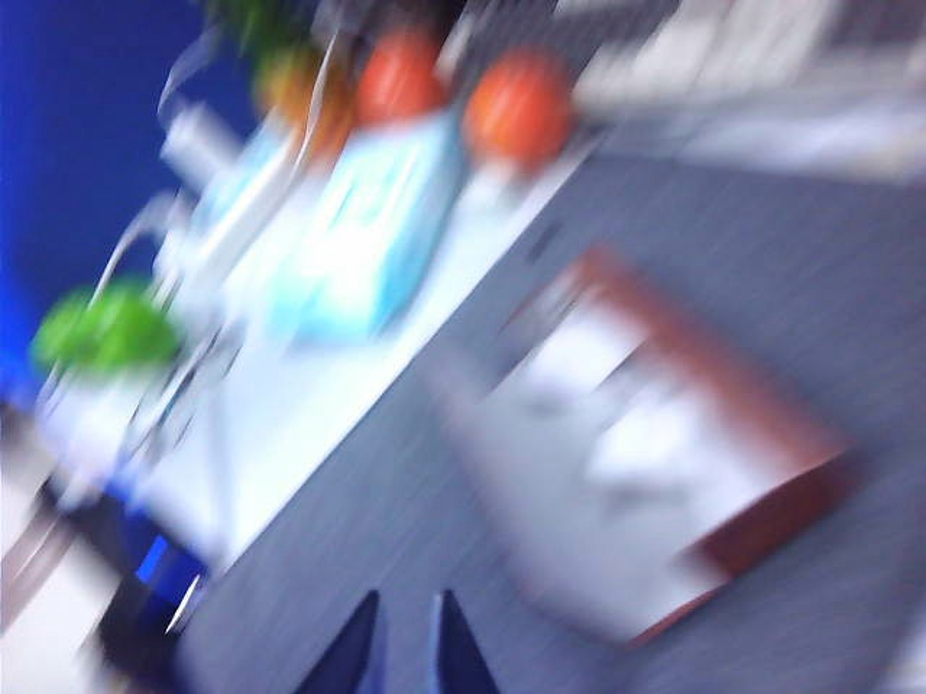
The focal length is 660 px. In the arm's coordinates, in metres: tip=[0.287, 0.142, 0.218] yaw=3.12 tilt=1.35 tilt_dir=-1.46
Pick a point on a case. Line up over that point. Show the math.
Case: at (651, 450)
Going straight down, the gripper lands: below the picture
Offset right in the picture ≈ 0.011 m
Offset up in the picture ≈ 0.108 m
Picture right, in the arm's axes = (cos(yaw), sin(yaw)) = (cos(3.12), sin(3.12)) = (-1.000, 0.022)
Picture up, in the arm's axes = (-sin(yaw), cos(yaw)) = (-0.022, -1.000)
Move = offset right * picture right + offset up * picture up = 0.011 * (-1.000, 0.022) + 0.108 * (-0.022, -1.000) = (-0.013, -0.108) m
Target = tip + move = (0.287, 0.142) + (-0.013, -0.108) = (0.274, 0.034) m
Distance to move = sqrt((-0.013)^2 + (-0.108)^2) = 0.109 m
Already lined up (within 0.02 m)? 0.109 >= 0.02, so no
